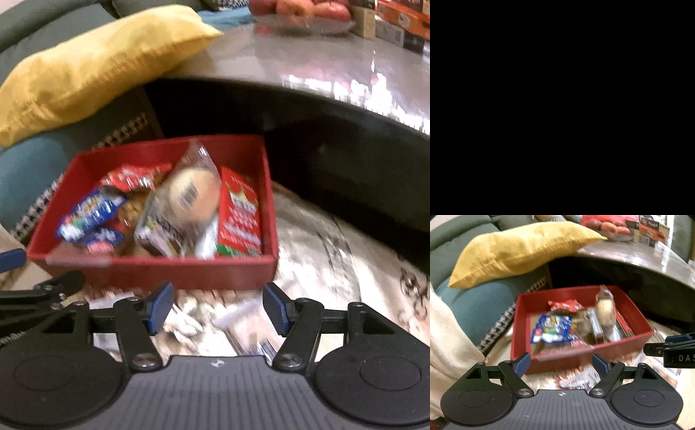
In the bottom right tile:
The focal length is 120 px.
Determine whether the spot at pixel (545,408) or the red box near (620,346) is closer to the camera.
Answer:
the spot at pixel (545,408)
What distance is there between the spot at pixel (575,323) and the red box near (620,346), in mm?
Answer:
approx. 108 mm
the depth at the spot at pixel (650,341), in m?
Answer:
approx. 0.274 m
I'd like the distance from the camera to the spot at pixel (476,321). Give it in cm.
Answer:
approx. 21.6 cm
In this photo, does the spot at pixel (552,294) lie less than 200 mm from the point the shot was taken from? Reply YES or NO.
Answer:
NO
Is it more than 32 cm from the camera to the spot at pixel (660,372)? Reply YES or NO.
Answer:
NO
